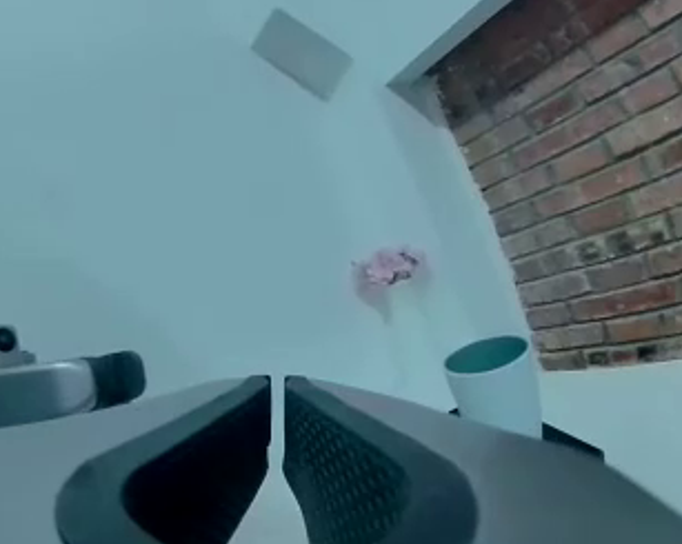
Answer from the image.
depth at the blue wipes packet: No blue wipes packet visible.
pixel <76, 316> camera depth: 413 millimeters.
